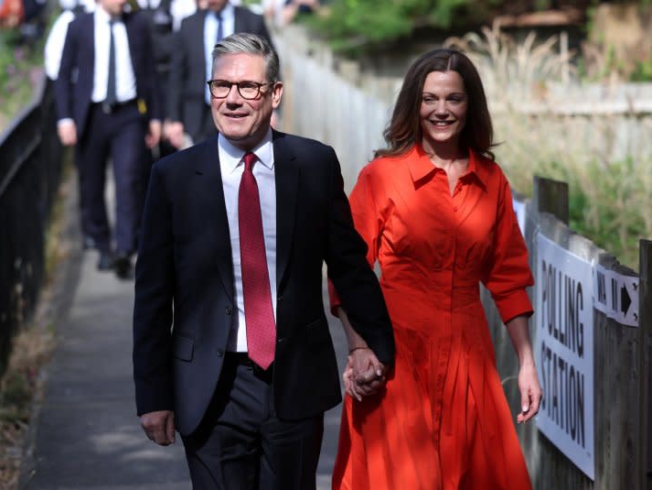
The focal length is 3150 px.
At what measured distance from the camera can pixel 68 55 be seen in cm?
2277

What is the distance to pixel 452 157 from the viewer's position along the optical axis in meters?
10.7

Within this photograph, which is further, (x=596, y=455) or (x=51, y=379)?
(x=51, y=379)

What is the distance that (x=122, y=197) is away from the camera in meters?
22.8

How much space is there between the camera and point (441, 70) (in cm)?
1042

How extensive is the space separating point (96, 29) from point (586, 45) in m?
12.3

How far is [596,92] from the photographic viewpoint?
2531 cm

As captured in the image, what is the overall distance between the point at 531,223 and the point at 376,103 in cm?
921

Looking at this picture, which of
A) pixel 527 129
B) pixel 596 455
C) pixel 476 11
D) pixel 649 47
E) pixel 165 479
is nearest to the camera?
pixel 596 455

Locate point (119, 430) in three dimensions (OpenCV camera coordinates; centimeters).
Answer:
(-104, 93, 1584)

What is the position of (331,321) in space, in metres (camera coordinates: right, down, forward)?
(0.04, 0.50, 20.63)

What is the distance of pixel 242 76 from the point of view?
8.98 meters

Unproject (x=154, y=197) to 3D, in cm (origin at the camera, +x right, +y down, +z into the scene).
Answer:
(-50, -14, 913)

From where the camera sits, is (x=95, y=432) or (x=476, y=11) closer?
(x=95, y=432)

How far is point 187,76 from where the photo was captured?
2390 cm

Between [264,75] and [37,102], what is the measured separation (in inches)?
670

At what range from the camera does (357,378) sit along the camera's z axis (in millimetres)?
9711

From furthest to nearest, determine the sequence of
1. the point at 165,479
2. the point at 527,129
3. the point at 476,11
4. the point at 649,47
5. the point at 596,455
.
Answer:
the point at 476,11 > the point at 649,47 > the point at 527,129 > the point at 165,479 > the point at 596,455

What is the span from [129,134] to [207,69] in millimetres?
1102

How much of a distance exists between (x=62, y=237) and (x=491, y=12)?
1255 cm

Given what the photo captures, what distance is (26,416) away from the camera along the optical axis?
16353mm

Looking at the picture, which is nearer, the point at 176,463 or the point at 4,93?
the point at 176,463

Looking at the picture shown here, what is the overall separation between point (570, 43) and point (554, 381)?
2811 cm
